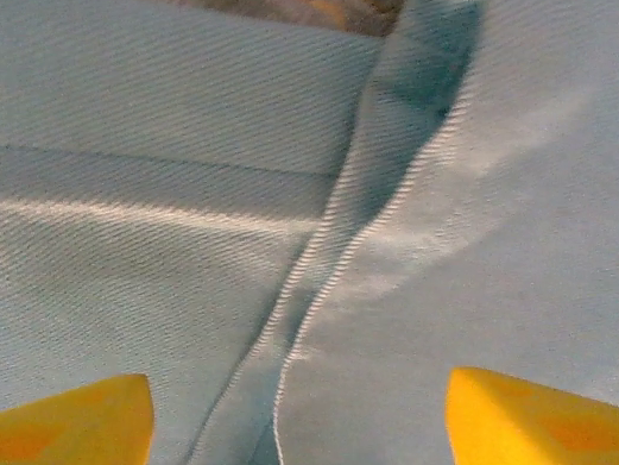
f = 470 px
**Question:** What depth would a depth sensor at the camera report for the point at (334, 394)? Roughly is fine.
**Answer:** about 6 in

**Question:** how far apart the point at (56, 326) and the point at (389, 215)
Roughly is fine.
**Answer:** about 4 in

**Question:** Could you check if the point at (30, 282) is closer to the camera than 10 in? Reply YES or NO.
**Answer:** YES

